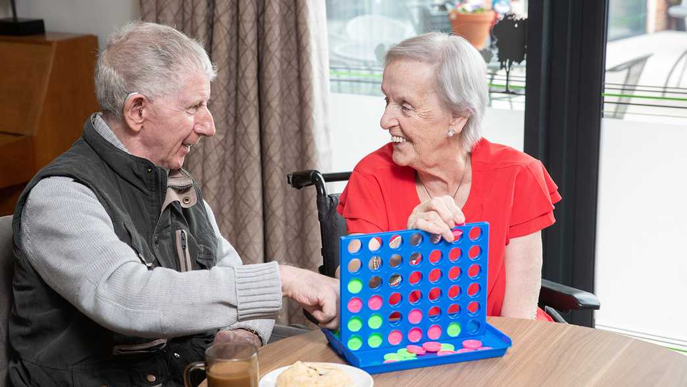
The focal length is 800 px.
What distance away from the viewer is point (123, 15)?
3.35 m

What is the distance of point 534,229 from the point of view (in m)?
1.89

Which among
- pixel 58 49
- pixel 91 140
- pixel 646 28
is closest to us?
pixel 91 140

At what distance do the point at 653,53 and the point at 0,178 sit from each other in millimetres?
2430

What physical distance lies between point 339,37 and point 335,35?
0.02 meters

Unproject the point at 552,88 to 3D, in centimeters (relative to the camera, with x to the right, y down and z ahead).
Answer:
(71, -36, 275)

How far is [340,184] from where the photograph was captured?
3238 millimetres

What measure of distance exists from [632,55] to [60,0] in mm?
2368

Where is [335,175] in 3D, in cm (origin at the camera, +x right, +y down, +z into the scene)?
(-2, -5, 237)

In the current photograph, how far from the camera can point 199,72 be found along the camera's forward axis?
5.78 feet

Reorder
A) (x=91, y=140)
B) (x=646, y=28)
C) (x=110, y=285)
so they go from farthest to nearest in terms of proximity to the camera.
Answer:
(x=646, y=28)
(x=91, y=140)
(x=110, y=285)

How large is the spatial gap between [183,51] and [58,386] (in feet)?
2.39

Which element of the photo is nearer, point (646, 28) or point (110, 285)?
point (110, 285)

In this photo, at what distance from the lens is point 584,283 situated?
112 inches

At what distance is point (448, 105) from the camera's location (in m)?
1.89

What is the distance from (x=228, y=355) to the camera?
120 cm

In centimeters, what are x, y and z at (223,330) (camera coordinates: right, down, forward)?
(-27, 31, 182)

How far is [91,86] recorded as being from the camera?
11.1 ft

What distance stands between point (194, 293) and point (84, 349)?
0.36 m

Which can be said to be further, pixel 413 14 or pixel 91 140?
pixel 413 14

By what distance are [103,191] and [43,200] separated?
0.12 meters

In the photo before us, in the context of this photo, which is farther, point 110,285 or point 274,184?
point 274,184

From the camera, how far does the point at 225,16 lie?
2.94 m
